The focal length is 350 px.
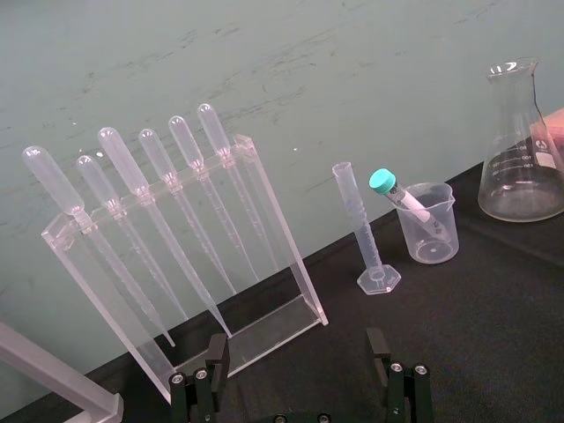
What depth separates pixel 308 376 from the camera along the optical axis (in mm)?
273

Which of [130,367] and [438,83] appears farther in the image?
[438,83]

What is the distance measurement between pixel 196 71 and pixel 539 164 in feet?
1.52

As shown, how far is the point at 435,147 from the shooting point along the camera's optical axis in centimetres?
72.0

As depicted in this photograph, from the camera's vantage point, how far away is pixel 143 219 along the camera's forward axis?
57.1 centimetres

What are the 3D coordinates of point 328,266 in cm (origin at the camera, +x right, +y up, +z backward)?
(4.8, -6.1, -38.8)

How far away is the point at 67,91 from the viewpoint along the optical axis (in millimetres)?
494

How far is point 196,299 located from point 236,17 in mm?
475

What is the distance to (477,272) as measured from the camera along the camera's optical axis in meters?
0.29

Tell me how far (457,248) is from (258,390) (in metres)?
0.22

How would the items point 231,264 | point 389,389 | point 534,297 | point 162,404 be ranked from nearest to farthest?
point 389,389 < point 534,297 < point 162,404 < point 231,264

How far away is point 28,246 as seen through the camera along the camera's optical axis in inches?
21.05

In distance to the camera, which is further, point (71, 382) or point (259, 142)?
point (259, 142)

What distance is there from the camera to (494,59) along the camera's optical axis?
2.271 feet

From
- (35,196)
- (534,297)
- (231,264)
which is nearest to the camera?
(534,297)

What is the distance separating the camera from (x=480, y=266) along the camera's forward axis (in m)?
0.30

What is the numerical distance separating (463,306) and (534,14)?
0.71 m

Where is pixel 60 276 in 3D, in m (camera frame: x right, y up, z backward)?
(-0.366, -0.105, -0.564)

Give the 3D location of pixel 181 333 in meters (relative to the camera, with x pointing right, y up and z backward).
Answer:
(-0.119, -0.140, -0.399)

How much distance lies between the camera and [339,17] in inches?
22.68

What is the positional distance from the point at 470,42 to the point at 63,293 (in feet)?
2.83

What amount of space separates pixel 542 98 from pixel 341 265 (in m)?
0.69

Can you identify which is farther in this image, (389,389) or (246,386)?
(246,386)
